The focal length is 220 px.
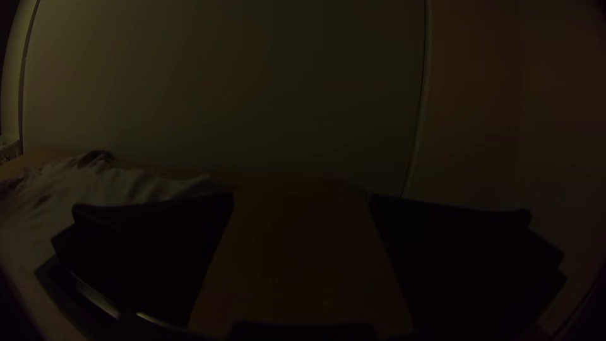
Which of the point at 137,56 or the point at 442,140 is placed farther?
the point at 442,140

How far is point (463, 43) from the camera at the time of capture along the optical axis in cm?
54.2

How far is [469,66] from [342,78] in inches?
18.70

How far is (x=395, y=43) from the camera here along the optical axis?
59.0 centimetres

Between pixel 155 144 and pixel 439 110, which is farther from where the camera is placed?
pixel 439 110

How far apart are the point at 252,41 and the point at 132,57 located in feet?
1.20

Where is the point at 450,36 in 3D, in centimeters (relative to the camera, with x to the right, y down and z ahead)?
(52.3, -37.8, 56.2)

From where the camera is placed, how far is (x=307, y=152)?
608mm

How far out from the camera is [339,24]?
0.55 metres

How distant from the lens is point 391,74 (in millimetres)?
609

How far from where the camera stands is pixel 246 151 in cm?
57.3

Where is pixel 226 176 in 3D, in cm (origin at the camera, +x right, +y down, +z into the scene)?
(-18.8, 8.1, 51.9)

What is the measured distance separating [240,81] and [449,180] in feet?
2.47

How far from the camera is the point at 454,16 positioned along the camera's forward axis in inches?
21.03

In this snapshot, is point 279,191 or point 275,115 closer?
point 279,191

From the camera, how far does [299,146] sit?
1.967ft

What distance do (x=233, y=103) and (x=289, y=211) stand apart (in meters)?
0.32

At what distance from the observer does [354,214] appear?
39.9 cm

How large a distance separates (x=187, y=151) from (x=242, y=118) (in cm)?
18.5

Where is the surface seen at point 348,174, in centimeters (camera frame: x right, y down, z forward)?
(14.1, 9.3, 64.9)

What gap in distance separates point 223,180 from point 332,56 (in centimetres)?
43.3
